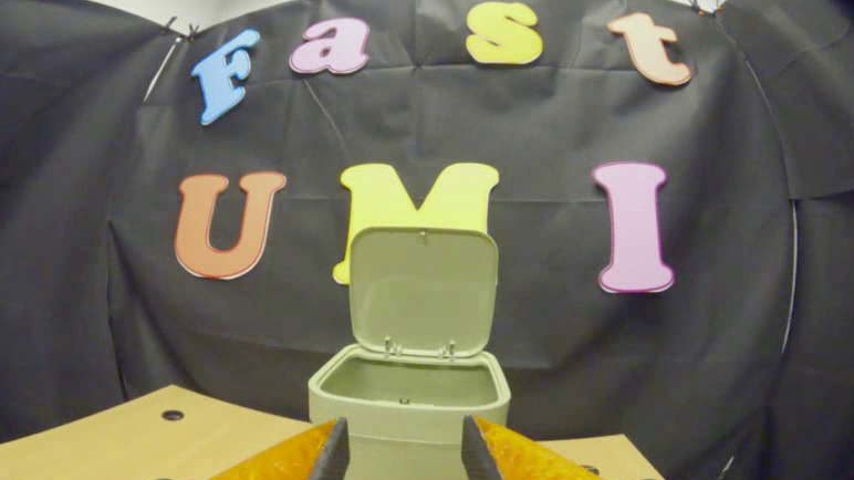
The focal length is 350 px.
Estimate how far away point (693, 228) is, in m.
0.57
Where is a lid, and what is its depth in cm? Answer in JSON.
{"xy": [419, 268], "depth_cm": 47.5}
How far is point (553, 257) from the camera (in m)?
0.68
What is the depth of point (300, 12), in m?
0.80
